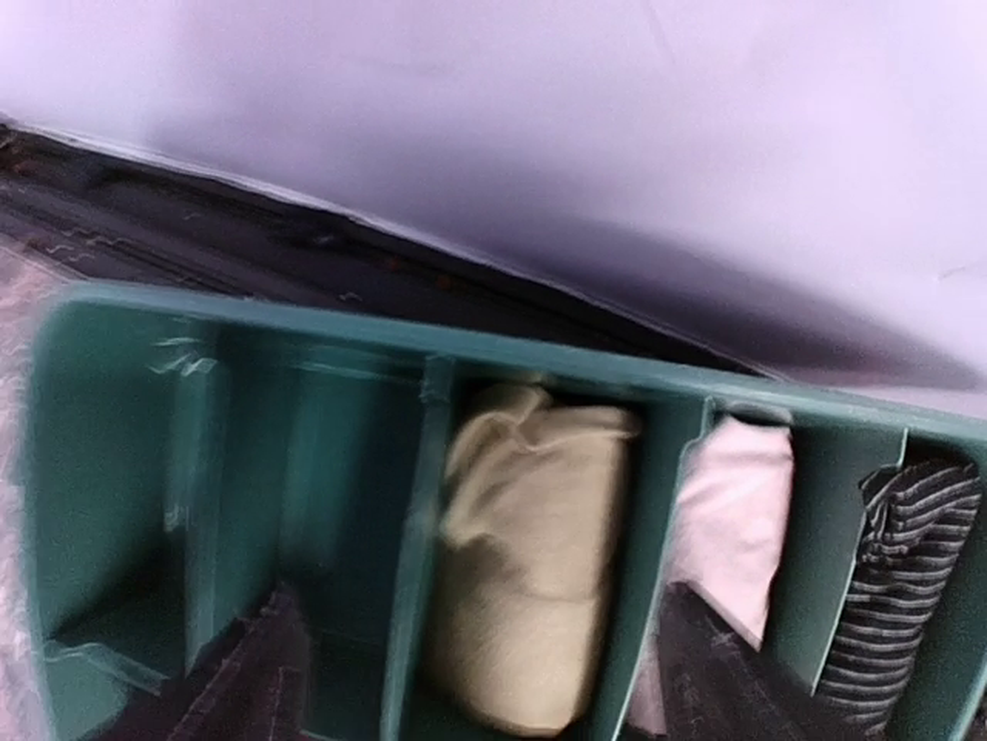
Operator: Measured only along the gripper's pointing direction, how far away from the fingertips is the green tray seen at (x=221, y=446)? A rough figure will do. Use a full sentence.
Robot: The approach-axis offset between the TCP and the green tray seen at (x=221, y=446) is 0.05 metres.
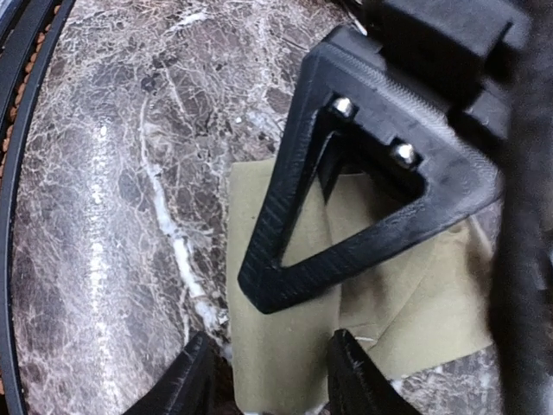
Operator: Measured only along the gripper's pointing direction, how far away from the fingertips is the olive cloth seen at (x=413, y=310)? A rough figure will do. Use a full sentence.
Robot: The approach-axis offset between the TCP and the olive cloth seen at (x=413, y=310) is 0.02 metres.
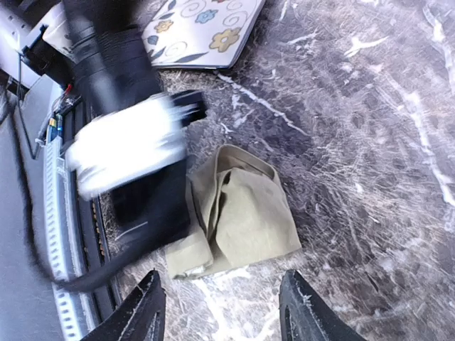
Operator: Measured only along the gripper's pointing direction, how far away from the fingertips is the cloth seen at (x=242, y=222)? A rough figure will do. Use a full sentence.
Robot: The approach-axis offset between the TCP and the cloth seen at (x=242, y=222) is 0.09 metres.
